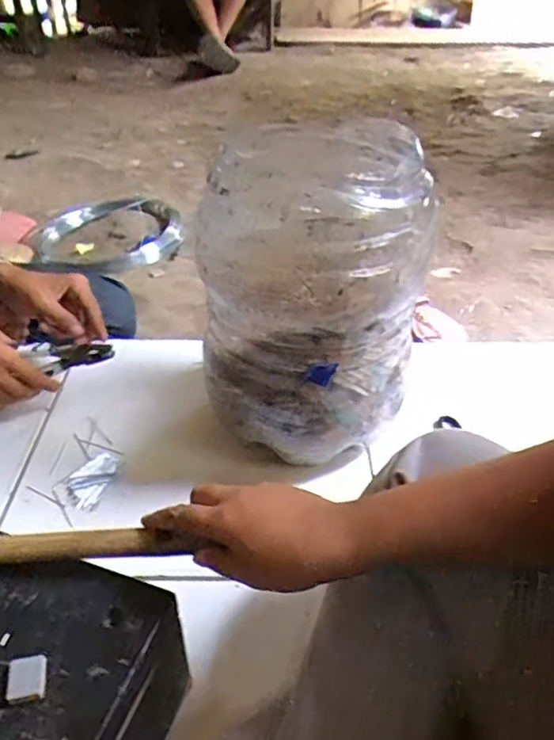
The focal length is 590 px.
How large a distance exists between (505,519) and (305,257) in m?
0.258

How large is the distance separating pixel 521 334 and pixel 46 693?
0.981 meters

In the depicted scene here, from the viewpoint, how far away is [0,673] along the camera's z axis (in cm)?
37.0

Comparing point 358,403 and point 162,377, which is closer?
point 358,403

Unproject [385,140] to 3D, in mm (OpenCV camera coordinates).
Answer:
(112, -238, 614)

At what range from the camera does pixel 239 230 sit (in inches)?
19.94

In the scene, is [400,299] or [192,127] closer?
[400,299]

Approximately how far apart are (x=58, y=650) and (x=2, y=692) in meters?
0.037

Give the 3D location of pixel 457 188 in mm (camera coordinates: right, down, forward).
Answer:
(519, -521, 1695)

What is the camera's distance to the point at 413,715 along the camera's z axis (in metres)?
0.391

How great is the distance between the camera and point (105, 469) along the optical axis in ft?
2.217

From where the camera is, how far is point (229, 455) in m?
0.693

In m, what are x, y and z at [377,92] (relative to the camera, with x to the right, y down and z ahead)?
(0.430, -1.183, 2.519)

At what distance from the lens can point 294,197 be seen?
0.483 metres

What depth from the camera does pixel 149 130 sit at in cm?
203.8

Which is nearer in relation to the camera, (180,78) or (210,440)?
(210,440)

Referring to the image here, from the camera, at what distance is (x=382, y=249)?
517 millimetres

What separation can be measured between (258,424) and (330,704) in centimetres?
28.6

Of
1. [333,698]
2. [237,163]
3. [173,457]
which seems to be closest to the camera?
[333,698]

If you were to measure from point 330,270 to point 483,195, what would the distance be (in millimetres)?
1324

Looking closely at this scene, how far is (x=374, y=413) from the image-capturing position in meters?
0.631

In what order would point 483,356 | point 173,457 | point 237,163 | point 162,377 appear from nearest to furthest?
point 237,163, point 173,457, point 162,377, point 483,356

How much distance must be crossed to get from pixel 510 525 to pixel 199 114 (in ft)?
6.665
